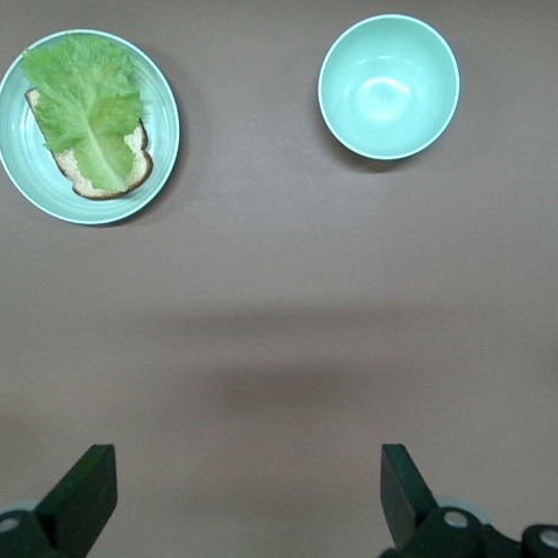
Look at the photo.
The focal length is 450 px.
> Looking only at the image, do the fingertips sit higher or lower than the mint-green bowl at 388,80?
Lower
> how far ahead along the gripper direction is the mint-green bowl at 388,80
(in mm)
325 millimetres
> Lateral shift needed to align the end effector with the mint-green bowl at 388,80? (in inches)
Right by 4.9 inches
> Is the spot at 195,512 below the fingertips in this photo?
Yes
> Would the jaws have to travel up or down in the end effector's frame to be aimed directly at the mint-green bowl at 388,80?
Up
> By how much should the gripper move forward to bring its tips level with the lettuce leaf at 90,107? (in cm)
31.4 centimetres
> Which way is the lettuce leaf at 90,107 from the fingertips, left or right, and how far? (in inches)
Left by 7.2 inches
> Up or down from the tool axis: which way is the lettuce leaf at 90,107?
Up
